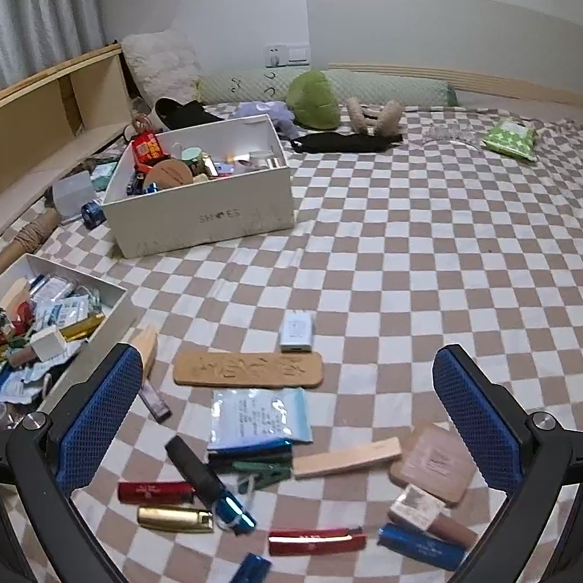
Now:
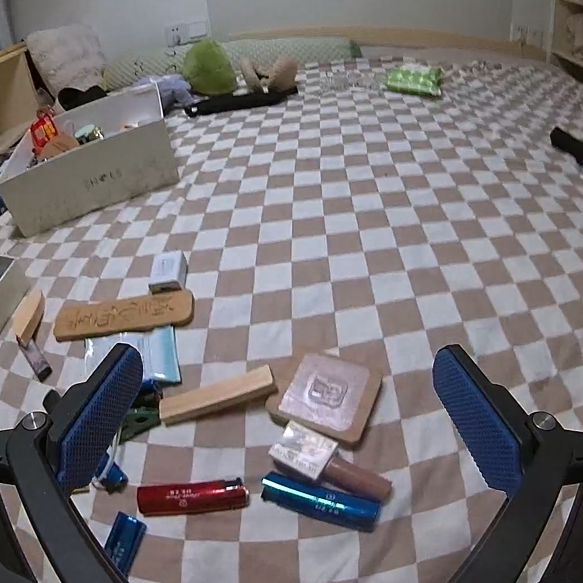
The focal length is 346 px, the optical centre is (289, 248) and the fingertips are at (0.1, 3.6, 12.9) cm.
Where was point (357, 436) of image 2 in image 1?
[458, 498]
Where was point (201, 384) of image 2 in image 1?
[331, 446]
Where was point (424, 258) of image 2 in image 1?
[520, 343]
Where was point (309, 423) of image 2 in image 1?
[425, 486]
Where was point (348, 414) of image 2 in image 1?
[455, 481]
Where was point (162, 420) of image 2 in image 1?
[294, 475]
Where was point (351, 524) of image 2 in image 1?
[444, 565]
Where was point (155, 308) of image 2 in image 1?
[285, 368]
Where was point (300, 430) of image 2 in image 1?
[417, 491]
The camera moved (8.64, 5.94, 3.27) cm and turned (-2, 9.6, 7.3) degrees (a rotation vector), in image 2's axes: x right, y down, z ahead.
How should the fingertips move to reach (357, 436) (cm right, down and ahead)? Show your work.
Match in image 1: (458, 498)
Lens distortion: too large to triangulate
Estimated depth: about 20.9 cm
Right of the camera: about 4.7 cm
Down from the camera: about 13.0 cm
From the fingertips = (right, down, depth) - fingertips = (4.7, 13.0, 20.9) - (0.1, 3.6, 12.9) = (4.6, 9.4, 8.0) cm
Between the fingers? no
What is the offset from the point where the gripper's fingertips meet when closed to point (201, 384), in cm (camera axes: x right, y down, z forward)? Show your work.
Match in image 1: (331, 446)
Lens distortion: too large to triangulate
Estimated depth: about 26.5 cm
Right of the camera: about -7.2 cm
Down from the camera: about 11.3 cm
From the fingertips = (right, down, depth) - fingertips = (-7.2, 11.3, 26.5) - (0.1, 3.6, 12.9) = (-7.3, 7.7, 13.6) cm
Between the fingers? no
